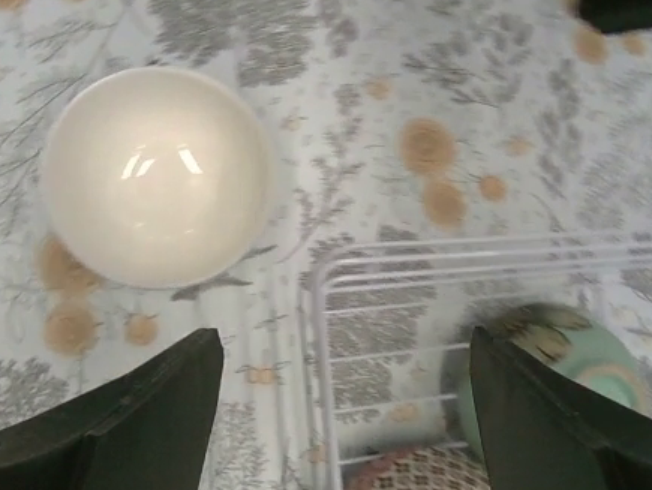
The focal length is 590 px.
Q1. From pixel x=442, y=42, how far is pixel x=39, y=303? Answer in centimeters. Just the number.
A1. 31.7

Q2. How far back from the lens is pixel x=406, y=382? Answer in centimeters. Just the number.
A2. 38.1

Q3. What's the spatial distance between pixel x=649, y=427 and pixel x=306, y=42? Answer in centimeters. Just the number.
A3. 36.4

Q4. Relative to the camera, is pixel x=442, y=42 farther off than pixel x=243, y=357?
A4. yes

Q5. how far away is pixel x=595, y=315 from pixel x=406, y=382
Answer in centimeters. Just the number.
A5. 14.9

